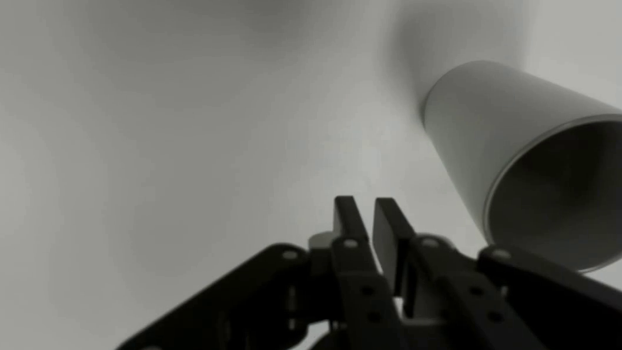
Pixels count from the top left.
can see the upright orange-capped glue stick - No.
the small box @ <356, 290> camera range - Not visible.
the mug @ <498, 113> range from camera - 8.8 inches.
